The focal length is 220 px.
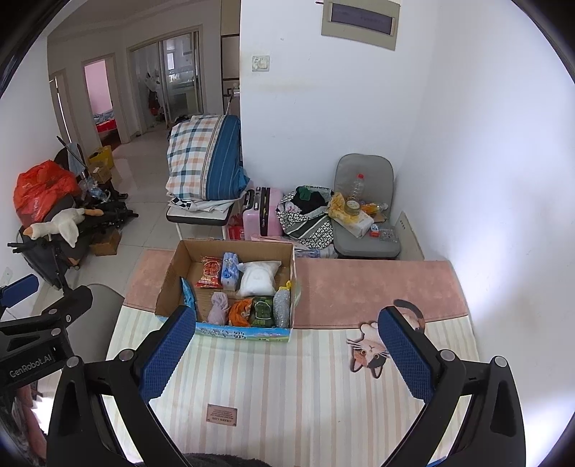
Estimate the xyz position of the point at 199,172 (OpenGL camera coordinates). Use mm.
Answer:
(-522, 427, -1232)

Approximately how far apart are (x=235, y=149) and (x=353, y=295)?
1.110 m

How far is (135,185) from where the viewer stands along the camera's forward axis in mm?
2323

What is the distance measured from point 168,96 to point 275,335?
488.2 centimetres

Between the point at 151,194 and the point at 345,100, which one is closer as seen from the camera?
the point at 345,100

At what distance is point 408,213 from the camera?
1.156m

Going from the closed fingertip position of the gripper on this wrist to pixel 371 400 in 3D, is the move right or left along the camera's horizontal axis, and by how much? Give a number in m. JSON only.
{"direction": "right", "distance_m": 0.223}

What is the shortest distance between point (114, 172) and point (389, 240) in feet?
12.334

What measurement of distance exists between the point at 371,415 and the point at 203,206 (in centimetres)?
132.0

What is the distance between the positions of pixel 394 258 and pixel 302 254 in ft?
1.876

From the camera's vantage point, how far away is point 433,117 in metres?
0.812

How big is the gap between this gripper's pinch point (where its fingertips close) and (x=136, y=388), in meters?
0.096

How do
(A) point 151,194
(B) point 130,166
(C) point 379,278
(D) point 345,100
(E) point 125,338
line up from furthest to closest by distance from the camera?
(B) point 130,166 > (A) point 151,194 > (D) point 345,100 > (C) point 379,278 > (E) point 125,338

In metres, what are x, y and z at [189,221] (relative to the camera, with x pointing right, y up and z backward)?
(-0.611, 0.137, -1.320)

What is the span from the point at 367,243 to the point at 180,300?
3.307 feet

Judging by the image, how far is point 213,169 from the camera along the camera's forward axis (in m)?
1.236

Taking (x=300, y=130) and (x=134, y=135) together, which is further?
(x=134, y=135)

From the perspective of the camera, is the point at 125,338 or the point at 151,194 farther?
the point at 151,194

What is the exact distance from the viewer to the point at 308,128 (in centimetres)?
113.9

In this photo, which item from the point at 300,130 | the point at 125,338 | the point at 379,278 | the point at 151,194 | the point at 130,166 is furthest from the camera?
the point at 130,166

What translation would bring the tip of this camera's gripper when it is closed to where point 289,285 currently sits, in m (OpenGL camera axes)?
(0.011, -0.081, -0.486)

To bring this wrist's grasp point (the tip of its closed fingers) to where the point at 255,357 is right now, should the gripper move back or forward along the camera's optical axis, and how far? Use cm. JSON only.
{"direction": "forward", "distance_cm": 39.3}

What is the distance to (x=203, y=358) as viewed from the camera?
0.505m

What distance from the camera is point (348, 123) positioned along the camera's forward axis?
3.584ft

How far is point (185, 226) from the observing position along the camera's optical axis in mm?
1845

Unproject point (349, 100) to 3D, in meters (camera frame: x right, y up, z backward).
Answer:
(0.346, 0.776, -0.986)

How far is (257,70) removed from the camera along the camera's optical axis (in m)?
0.886
